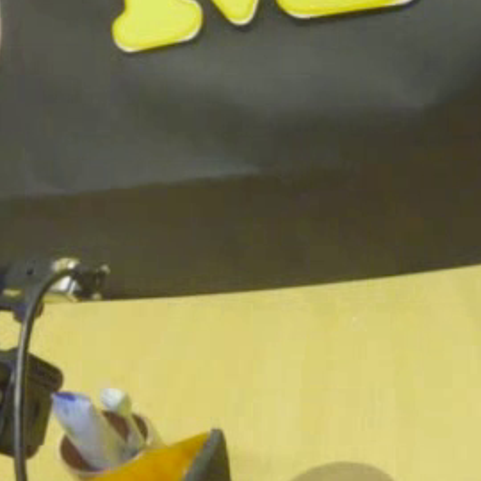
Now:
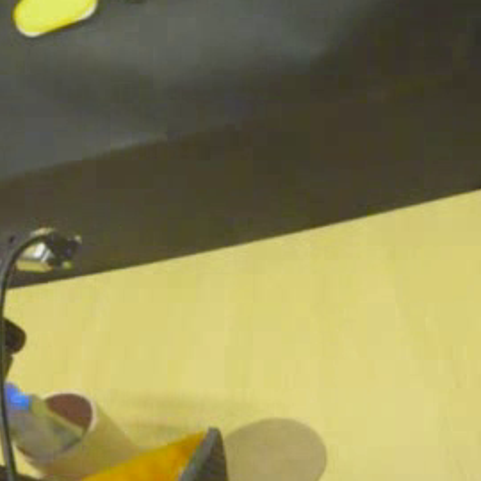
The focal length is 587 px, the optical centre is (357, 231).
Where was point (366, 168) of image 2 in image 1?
[455, 220]
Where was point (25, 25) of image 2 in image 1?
[123, 40]
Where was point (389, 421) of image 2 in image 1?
[468, 476]
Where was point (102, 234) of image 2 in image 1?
[179, 262]
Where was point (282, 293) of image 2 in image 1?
[361, 338]
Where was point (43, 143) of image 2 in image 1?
[129, 161]
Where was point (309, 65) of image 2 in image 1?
[412, 112]
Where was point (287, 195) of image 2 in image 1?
[373, 240]
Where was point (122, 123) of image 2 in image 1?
[214, 151]
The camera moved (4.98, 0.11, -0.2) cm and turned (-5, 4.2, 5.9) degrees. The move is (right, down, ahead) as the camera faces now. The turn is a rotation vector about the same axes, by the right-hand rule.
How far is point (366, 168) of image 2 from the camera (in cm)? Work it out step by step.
Same point in image 1: (455, 220)
Lens distortion: too large to triangulate
Depth by eye ≈ 68.7 cm
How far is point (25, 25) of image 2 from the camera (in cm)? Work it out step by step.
Same point in image 1: (123, 40)
Lens distortion: too large to triangulate
Depth by eye ≈ 57.3 cm
